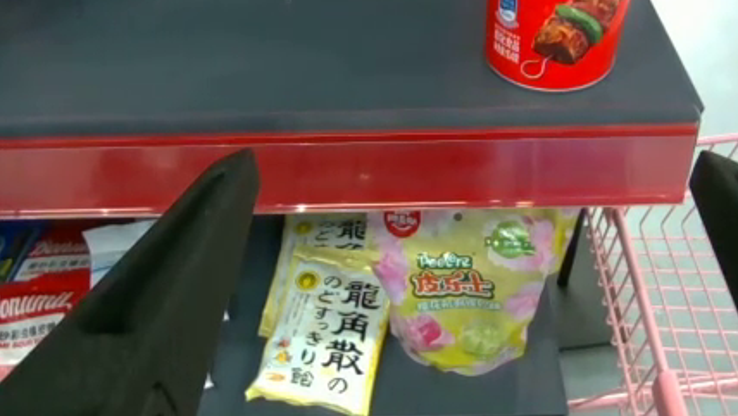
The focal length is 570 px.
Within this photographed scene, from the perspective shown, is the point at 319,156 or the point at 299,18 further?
the point at 299,18

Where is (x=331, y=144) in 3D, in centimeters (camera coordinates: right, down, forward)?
(-1.7, -3.0, 27.0)

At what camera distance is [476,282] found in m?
0.524

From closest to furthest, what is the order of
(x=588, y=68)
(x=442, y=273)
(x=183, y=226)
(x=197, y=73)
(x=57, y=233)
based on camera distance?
(x=183, y=226) → (x=588, y=68) → (x=197, y=73) → (x=442, y=273) → (x=57, y=233)

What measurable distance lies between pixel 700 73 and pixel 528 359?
4.467 feet

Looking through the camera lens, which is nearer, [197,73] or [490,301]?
[197,73]

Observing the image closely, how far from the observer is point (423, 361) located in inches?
24.21

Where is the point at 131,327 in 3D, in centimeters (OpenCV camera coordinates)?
(-3.3, 1.6, 8.2)

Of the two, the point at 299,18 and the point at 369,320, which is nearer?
the point at 299,18

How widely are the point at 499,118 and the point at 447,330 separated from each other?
1.157 ft

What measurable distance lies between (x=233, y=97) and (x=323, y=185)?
0.206 ft

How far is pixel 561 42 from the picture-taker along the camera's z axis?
24.7 centimetres

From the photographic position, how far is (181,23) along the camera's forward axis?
335mm

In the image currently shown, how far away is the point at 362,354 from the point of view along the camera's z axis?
0.613 metres

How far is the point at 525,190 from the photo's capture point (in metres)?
0.272

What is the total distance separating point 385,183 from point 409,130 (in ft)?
0.098

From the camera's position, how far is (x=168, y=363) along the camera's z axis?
87mm

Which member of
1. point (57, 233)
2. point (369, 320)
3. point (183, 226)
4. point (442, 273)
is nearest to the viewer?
point (183, 226)

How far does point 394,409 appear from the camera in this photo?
1.943 ft

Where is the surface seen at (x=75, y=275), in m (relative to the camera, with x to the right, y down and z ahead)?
(-0.347, 0.079, 0.709)

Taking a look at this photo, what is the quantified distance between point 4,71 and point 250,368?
16.06 inches

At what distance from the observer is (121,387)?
74 millimetres

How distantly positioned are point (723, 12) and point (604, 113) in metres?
1.862
